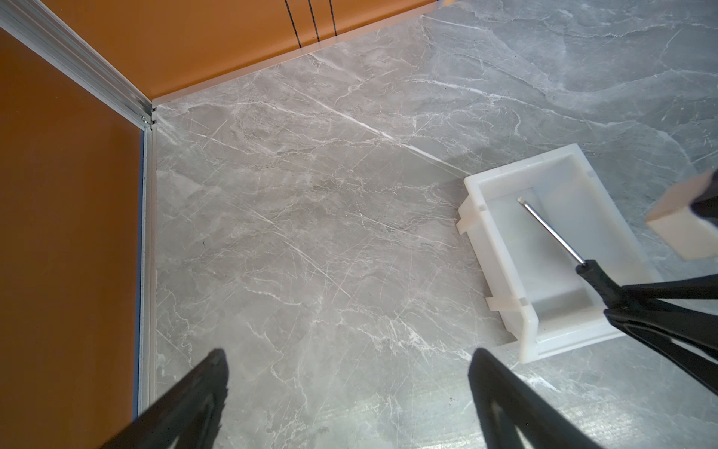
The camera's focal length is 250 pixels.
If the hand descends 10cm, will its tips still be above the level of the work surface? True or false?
true
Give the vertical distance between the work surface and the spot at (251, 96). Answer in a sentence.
Its height is 0.0cm.
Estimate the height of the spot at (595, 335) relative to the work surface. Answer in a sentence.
It's 3.7cm up.
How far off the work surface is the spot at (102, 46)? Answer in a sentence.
Its height is 8.9cm.
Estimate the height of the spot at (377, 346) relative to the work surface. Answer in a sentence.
It's 0.0cm up.
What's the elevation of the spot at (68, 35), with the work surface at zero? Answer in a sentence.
It's 12.0cm up.
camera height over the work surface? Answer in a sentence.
The camera is at 33.2cm.
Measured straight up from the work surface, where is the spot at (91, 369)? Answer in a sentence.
It's 3.2cm up.
